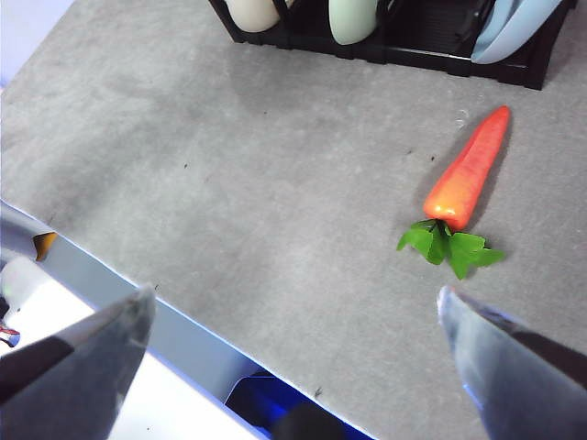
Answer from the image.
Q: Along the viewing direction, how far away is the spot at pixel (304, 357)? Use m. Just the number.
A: 0.378
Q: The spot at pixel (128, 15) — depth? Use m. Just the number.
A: 0.705
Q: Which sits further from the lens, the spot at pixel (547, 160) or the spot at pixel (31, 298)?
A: spot at pixel (31, 298)
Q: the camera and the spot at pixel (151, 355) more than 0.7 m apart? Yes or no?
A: No.
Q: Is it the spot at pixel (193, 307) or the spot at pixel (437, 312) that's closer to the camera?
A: spot at pixel (437, 312)
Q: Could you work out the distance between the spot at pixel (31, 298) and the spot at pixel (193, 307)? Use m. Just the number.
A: 0.236
